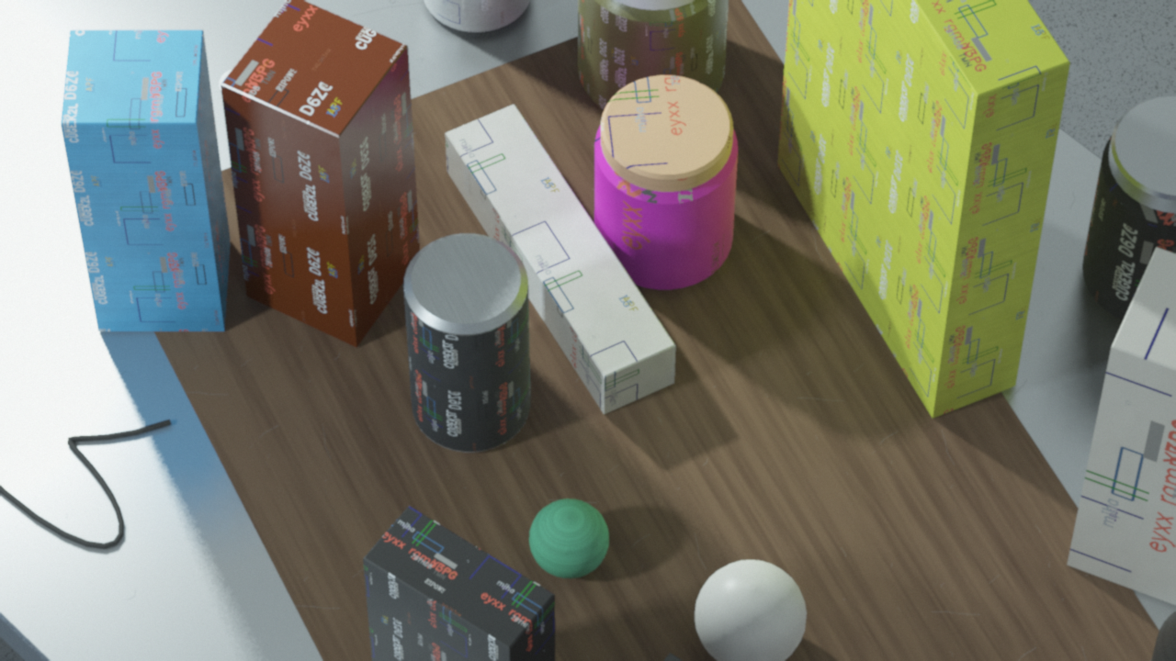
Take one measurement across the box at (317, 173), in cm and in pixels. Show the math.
Physical span ≈ 10.2 cm
Edge pixels: (232, 179), (415, 168)
Span in the image = sqrt((415 - 232)^2 + (179 - 168)^2) = 183 px
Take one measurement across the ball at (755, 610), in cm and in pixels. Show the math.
Physical span ≈ 5.7 cm
Edge pixels: (695, 610), (805, 610)
Span in the image = 805 - 695 = 110 px
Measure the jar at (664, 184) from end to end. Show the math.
Physical span ≈ 12.3 cm
Edge pixels: (662, 289), (668, 76)
Span in the image = sqrt((668 - 662)^2 + (289 - 76)^2) = 213 px
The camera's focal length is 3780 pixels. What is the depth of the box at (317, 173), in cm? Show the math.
Depth = focal length * physical span / span in the image = 3780 * 10.2 / 183 = 210.7 cm
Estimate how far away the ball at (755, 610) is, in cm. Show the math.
Depth = focal length * physical span / span in the image = 3780 * 5.7 / 110 = 195.9 cm
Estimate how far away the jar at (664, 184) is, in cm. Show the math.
Depth = focal length * physical span / span in the image = 3780 * 12.3 / 213 = 218.3 cm
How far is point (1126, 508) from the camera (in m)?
1.979
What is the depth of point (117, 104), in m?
1.984
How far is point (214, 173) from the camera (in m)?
2.074
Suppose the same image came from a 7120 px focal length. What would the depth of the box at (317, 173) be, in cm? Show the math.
Depth = focal length * physical span / span in the image = 7120 * 10.2 / 183 = 396.9 cm
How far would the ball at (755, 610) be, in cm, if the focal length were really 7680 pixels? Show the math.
Depth = focal length * physical span / span in the image = 7680 * 5.7 / 110 = 398.0 cm
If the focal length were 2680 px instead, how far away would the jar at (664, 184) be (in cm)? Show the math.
Depth = focal length * physical span / span in the image = 2680 * 12.3 / 213 = 154.8 cm
